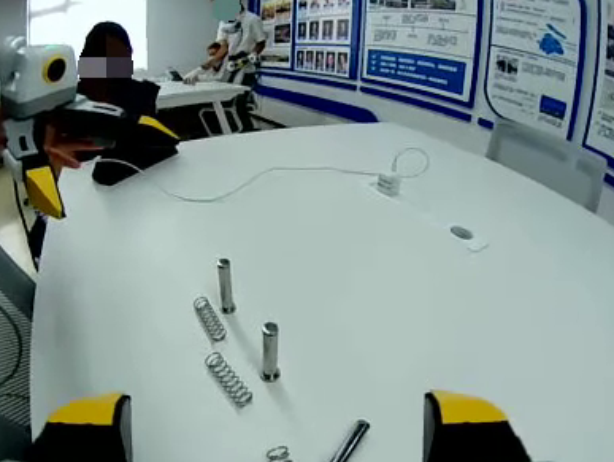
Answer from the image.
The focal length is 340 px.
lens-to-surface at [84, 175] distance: 64.1 cm.
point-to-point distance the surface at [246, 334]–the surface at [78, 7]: 494.7 cm.
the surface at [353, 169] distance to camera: 72.9 cm.
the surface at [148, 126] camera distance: 29.4 cm.
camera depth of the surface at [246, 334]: 29.8 cm.
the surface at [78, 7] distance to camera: 287.9 cm.
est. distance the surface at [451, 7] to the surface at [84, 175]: 249.4 cm.
